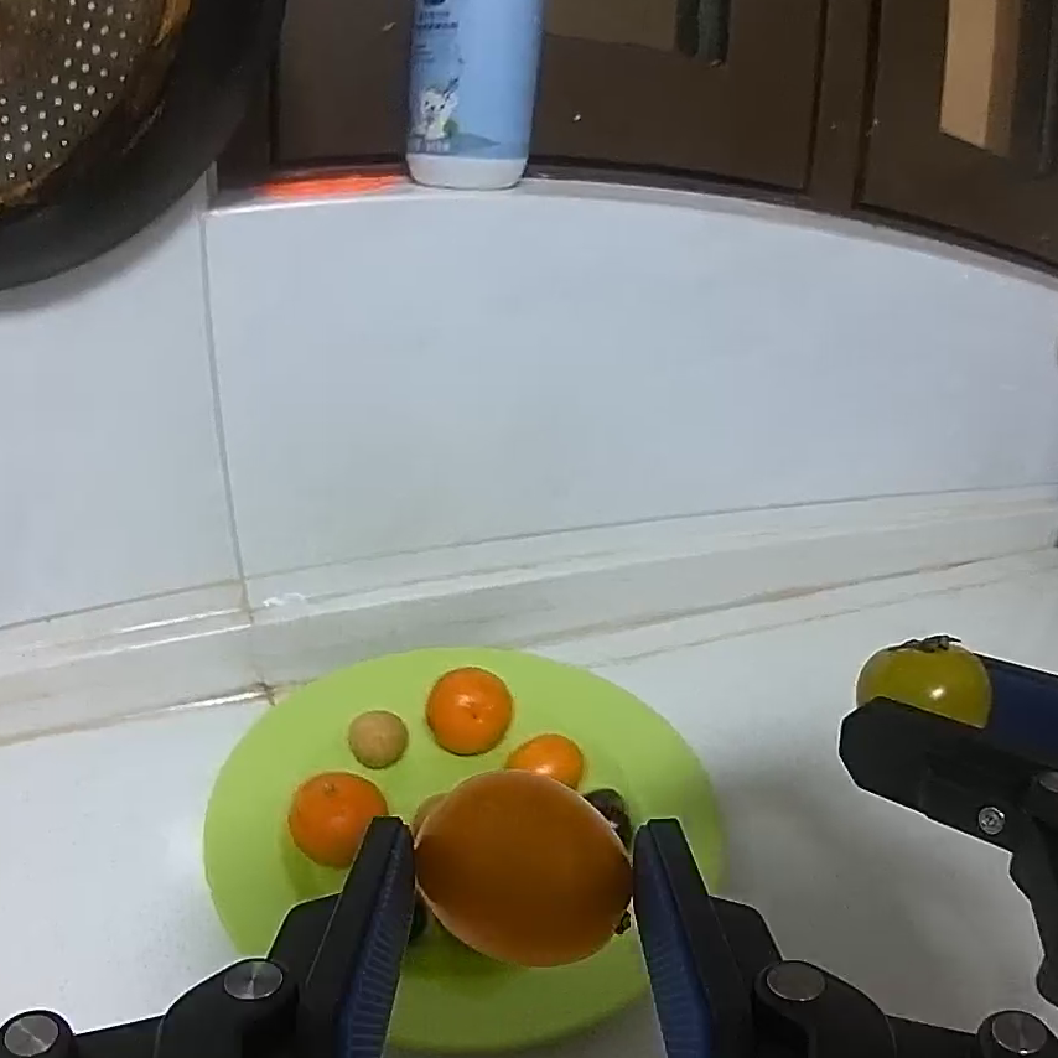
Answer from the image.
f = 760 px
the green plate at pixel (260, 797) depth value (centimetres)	32
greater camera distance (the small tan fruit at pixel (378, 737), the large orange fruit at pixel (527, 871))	small tan fruit
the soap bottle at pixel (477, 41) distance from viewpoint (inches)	10
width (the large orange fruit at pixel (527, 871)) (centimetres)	3
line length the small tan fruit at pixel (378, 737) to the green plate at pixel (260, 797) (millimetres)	61
